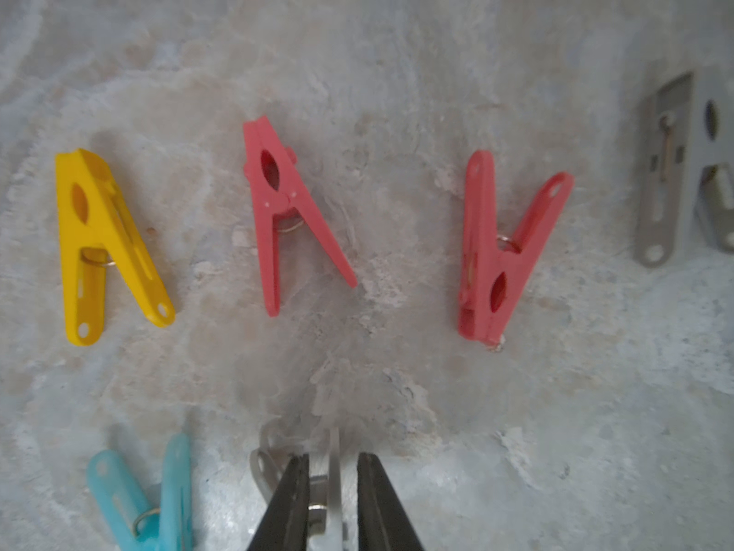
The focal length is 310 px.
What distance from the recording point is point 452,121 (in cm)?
11.1

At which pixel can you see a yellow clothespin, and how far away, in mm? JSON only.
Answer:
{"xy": [106, 249], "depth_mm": 90}

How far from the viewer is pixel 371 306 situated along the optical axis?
10.8cm

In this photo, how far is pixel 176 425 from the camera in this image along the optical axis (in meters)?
0.100

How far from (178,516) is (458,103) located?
160mm

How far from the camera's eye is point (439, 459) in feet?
0.367

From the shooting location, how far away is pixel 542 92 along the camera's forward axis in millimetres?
114

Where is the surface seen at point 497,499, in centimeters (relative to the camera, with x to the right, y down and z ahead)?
(4.7, 7.6, 11.5)

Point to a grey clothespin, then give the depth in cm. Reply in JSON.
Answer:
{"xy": [333, 476], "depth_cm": 10.0}

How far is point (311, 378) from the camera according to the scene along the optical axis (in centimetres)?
10.6

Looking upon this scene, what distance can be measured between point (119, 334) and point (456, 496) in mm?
132

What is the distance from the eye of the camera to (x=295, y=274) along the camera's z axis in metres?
0.105

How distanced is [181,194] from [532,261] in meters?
0.116

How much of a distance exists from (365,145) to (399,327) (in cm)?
5.9

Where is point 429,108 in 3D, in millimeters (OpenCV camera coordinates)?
(20, -52, 110)

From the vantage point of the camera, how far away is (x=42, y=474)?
0.095 metres
